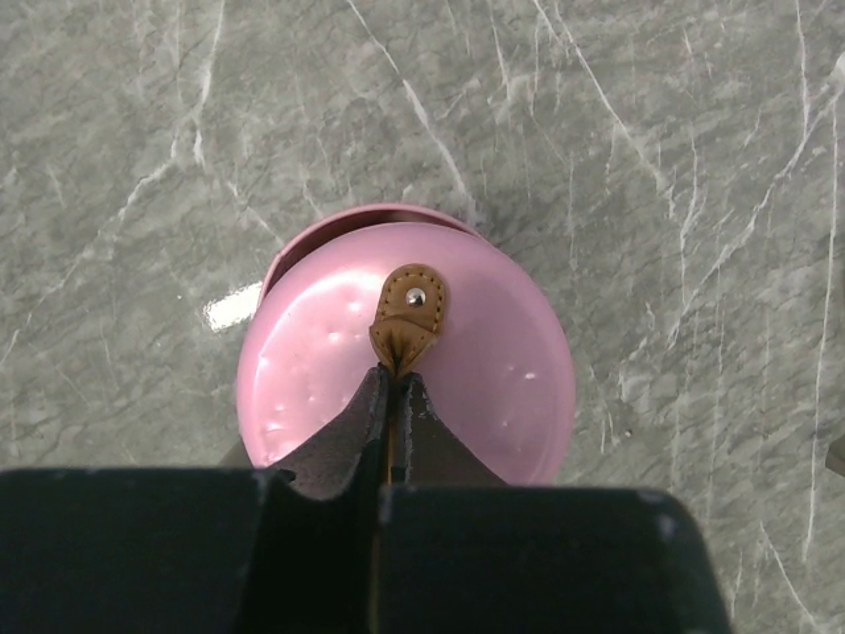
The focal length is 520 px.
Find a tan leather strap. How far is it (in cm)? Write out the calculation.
Position in the image: (405, 329)
Opposite edges: (377, 310), (441, 330)
Size in pixels = √((441 - 377)² + (330 - 310)²) = 67 px
Actual size ≈ 1.9 cm
Depth = focal length × actual size / size in pixels = 520 × 1.9 / 67 = 14.7 cm
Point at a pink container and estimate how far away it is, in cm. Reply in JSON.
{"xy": [497, 373], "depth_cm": 15.7}
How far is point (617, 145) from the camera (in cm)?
34.2
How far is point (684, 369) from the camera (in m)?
0.363
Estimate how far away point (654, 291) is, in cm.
35.5
